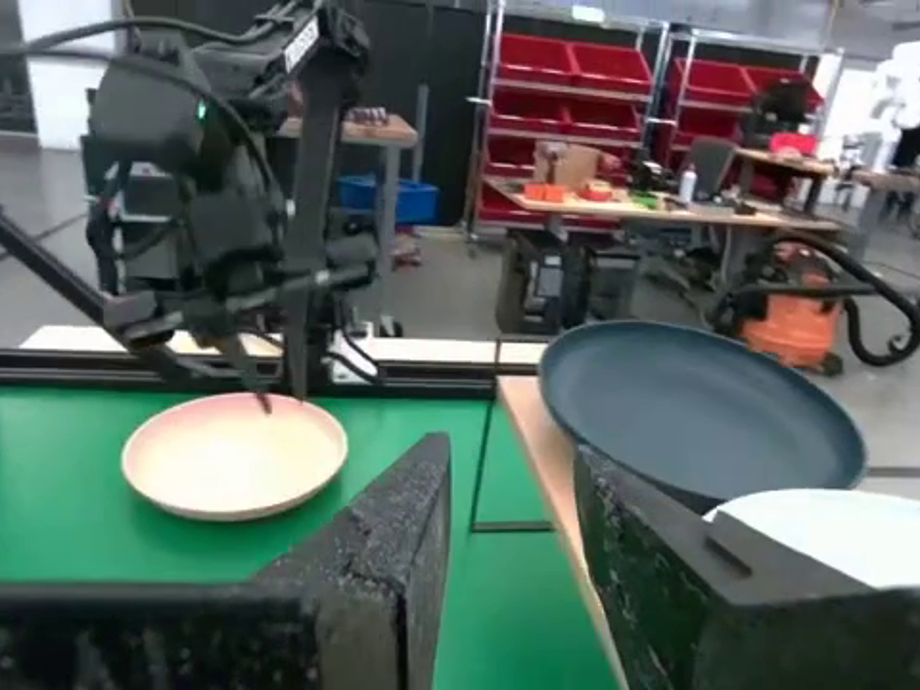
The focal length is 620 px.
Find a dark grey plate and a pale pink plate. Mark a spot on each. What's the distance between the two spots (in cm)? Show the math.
Dark grey plate: pixel (700, 411), depth ≈ 40.7 cm
Pale pink plate: pixel (234, 457), depth ≈ 56.8 cm
Gap across the image ≈ 36.5 cm
Depth gap = 56.8 − 40.7 = 16.1 cm
Total distance = √(gap across the image² + depth gap²) = √(36.5² + 16.1²) = 39.9 cm
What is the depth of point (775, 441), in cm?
37.8
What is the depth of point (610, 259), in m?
2.930
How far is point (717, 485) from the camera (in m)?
0.346
